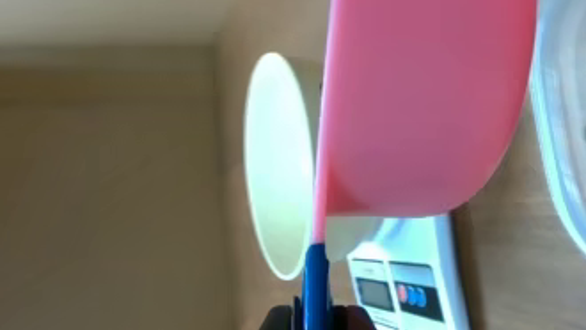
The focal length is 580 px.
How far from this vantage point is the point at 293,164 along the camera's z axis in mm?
503

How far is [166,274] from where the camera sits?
3.750ft

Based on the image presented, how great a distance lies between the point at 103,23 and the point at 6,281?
49.6 centimetres

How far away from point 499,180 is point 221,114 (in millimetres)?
873

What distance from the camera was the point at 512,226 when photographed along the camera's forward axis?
33.4 cm

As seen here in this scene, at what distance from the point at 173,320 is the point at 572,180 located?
3.425 feet

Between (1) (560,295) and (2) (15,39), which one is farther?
(2) (15,39)

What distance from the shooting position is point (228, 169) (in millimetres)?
1123

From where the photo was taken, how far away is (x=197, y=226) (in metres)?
1.165

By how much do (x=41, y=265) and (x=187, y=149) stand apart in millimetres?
337

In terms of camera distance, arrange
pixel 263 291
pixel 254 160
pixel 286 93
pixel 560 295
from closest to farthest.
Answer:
1. pixel 560 295
2. pixel 286 93
3. pixel 254 160
4. pixel 263 291

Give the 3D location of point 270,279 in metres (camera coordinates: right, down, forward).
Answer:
(-0.032, 0.171, 0.885)

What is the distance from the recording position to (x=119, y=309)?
1.119 m

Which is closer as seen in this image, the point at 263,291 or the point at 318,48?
the point at 318,48

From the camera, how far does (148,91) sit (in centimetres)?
116.1

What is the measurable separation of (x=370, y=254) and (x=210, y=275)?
740 millimetres

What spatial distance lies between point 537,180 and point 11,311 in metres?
1.026

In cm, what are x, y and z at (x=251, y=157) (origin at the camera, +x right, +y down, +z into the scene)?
(-3.5, -0.8, 50.6)

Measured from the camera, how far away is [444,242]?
37.8 centimetres

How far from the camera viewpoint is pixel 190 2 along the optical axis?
96.5cm

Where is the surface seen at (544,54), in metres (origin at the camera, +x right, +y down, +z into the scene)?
(0.089, -0.039, 0.197)

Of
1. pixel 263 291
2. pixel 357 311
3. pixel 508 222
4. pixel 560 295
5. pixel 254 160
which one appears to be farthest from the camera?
pixel 263 291
